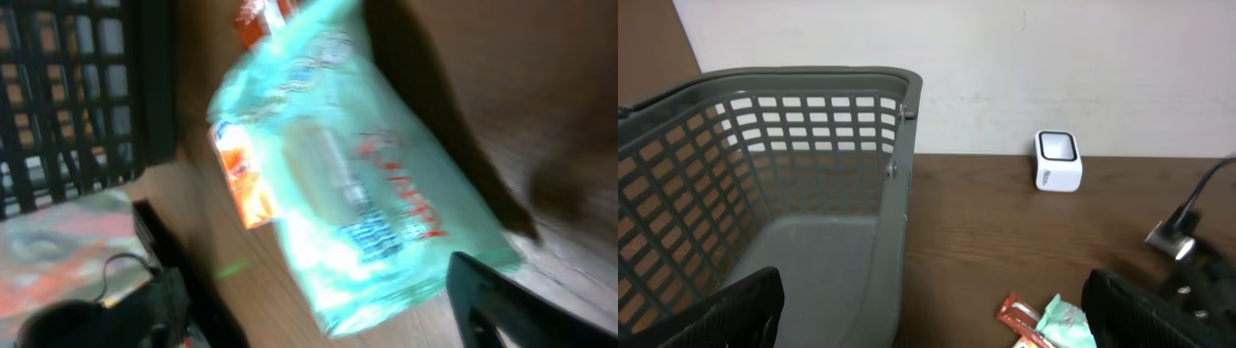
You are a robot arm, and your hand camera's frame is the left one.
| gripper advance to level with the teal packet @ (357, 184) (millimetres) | 26 |
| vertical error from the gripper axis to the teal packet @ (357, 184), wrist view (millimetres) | up: 22 |
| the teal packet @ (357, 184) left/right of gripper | right |
